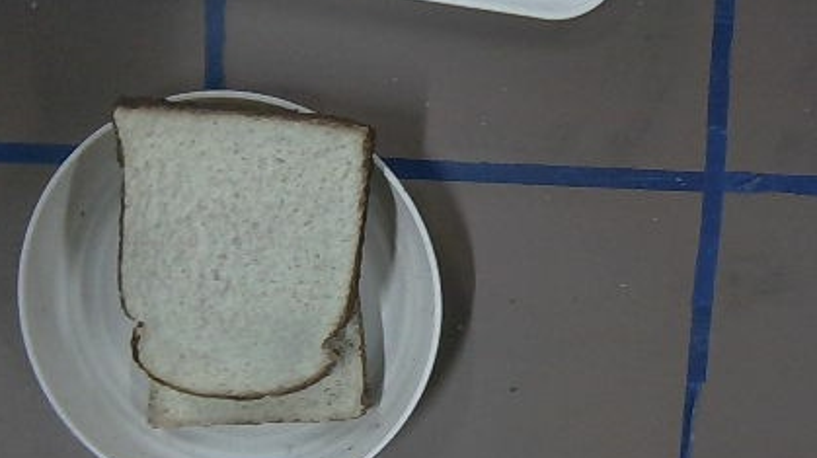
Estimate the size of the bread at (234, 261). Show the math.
Physical size ≈ 13.7 cm
Opposite edges: (225, 397), (245, 107)
Size in the image = sqrt((245 - 225)^2 + (397 - 107)^2) = 291 px
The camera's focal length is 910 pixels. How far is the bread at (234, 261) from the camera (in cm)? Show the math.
Depth = focal length * physical size / size in the image = 910 * 13.7 / 291 = 42.8 cm
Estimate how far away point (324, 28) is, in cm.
43.5
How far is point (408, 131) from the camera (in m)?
0.443
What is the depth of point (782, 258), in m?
0.451
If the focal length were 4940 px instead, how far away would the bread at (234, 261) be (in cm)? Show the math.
Depth = focal length * physical size / size in the image = 4940 * 13.7 / 291 = 232.6 cm
